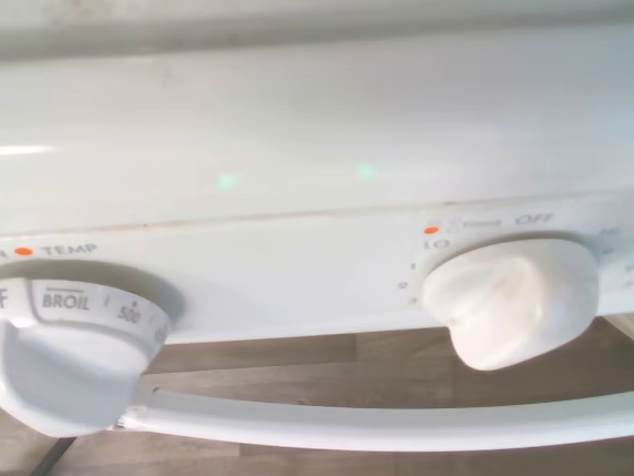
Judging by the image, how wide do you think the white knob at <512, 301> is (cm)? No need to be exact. 5 centimetres
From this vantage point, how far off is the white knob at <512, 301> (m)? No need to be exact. 0.18 metres
